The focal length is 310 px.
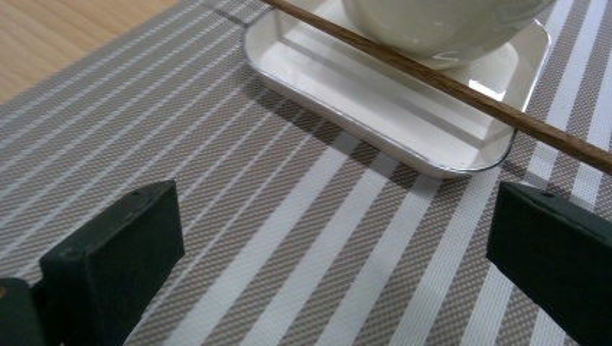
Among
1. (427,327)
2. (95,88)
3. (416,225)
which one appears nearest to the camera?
(427,327)

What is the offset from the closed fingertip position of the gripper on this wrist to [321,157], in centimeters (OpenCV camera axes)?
(-0.1, -1.6, 4.6)

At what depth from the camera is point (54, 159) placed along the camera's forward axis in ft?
0.488

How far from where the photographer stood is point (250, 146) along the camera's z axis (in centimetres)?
15.9

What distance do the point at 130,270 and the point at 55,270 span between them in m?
0.014

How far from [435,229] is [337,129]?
0.230 ft

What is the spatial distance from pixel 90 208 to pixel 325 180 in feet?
0.349

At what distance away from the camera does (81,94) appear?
17.0 centimetres

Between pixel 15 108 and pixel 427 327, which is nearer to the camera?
pixel 427 327

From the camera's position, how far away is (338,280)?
0.421 feet

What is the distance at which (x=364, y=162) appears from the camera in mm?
159

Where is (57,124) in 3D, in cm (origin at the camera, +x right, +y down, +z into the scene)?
(-12.6, -2.5, 15.8)

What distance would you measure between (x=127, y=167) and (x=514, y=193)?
154 mm

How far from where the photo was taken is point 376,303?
125 millimetres

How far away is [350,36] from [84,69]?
0.153m

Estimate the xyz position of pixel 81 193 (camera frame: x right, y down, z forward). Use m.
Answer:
(-0.101, 0.009, 0.141)

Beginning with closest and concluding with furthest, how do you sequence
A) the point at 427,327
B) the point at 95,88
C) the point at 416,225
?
1. the point at 427,327
2. the point at 416,225
3. the point at 95,88

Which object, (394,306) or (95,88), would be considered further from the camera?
(95,88)

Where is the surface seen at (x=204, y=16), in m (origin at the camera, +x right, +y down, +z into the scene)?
(-0.068, -0.106, 0.210)

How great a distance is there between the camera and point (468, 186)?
0.507ft

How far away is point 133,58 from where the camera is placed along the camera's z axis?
186 millimetres

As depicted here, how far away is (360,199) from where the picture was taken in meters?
0.148

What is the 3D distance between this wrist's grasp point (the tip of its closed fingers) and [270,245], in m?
0.039

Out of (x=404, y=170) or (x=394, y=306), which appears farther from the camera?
(x=404, y=170)

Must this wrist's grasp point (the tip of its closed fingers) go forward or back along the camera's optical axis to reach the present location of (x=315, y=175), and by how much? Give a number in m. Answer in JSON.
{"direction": "forward", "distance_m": 0.041}

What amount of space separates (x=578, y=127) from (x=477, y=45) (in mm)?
86

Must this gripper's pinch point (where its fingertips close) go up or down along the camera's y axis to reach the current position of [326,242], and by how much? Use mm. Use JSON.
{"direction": "down", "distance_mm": 22}
